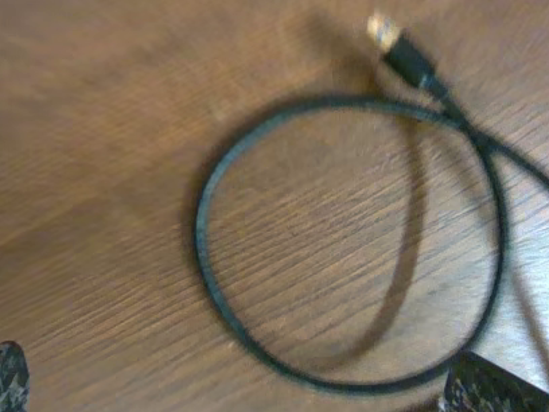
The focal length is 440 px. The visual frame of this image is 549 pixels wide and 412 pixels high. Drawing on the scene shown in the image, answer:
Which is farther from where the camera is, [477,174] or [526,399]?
[477,174]

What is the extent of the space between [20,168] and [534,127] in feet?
0.721

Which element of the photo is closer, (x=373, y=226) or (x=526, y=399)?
(x=526, y=399)

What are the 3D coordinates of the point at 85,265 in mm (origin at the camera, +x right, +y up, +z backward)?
(-79, -25, -176)

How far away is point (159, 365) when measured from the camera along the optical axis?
182 millimetres

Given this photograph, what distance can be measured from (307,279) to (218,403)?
0.066m

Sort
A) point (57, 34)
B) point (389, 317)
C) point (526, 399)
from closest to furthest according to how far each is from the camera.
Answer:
point (526, 399) → point (57, 34) → point (389, 317)

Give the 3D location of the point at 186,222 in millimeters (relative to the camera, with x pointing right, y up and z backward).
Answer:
(-37, -7, -181)

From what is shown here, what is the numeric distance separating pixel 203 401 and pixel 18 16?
0.177 meters

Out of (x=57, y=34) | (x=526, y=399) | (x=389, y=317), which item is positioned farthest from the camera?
(x=389, y=317)

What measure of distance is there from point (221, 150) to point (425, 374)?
0.134 m

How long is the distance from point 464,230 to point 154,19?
0.160 m

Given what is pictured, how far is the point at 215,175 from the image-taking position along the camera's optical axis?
0.180 m

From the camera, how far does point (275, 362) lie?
186 millimetres

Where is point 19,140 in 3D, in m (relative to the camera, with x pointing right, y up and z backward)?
(-0.104, 0.027, -0.171)

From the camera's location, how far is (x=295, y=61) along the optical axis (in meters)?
0.184

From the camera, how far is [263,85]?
0.600 feet

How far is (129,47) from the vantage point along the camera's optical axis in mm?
175

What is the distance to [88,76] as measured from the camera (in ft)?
0.570

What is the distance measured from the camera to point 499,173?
19.7 centimetres

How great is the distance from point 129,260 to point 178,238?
2.2 cm

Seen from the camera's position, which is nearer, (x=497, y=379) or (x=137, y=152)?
(x=497, y=379)

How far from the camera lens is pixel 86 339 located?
0.178 meters
